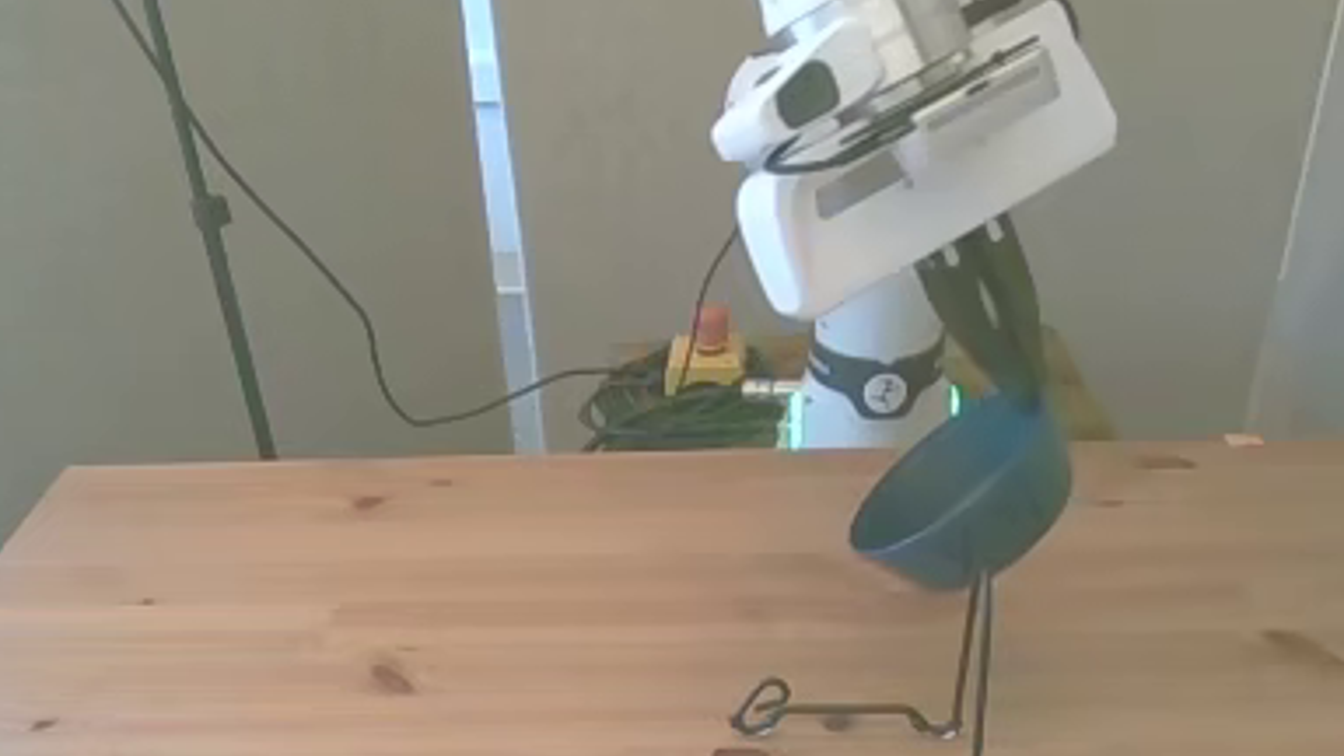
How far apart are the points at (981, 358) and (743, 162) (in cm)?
16.1
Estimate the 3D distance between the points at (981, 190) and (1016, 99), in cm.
4.9
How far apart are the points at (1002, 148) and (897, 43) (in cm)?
8.3
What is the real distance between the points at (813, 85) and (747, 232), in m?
0.076
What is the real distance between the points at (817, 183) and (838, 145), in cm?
2.1
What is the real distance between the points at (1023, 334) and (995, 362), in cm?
2.0
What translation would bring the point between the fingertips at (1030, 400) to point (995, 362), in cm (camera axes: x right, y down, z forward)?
-2.2, -1.8, -1.7
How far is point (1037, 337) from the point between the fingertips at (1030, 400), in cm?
3.4
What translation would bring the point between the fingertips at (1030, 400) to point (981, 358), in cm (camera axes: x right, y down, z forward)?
-2.7, -2.1, -0.8
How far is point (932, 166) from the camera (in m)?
0.659
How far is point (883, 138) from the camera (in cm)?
65.0
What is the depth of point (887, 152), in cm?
65.4
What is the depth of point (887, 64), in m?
0.622
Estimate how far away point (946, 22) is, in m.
0.628
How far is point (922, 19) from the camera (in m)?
0.621
